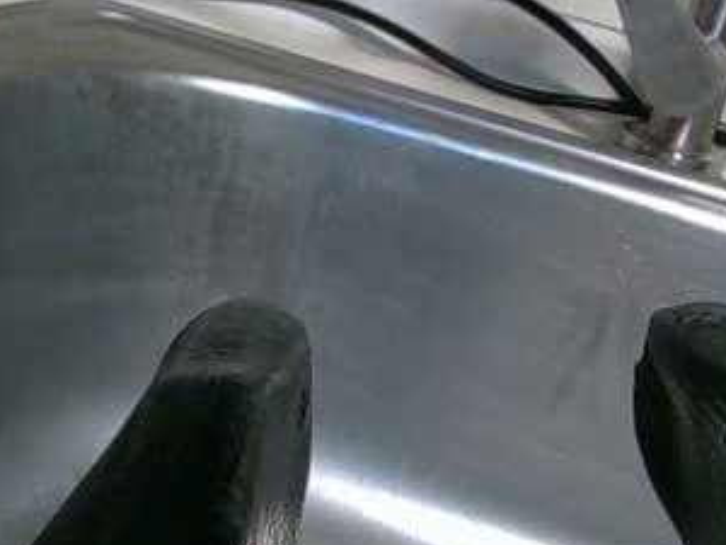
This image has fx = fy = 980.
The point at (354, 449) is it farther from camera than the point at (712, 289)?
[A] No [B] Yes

B

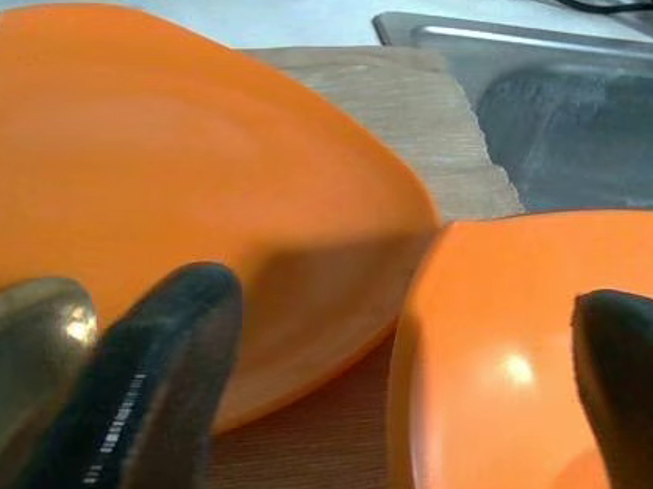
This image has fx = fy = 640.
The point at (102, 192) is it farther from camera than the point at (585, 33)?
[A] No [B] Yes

A

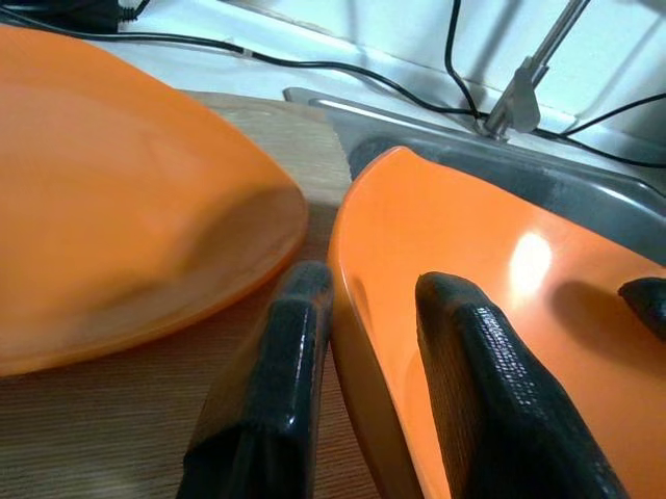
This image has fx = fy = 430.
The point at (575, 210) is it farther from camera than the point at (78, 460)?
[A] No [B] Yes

B

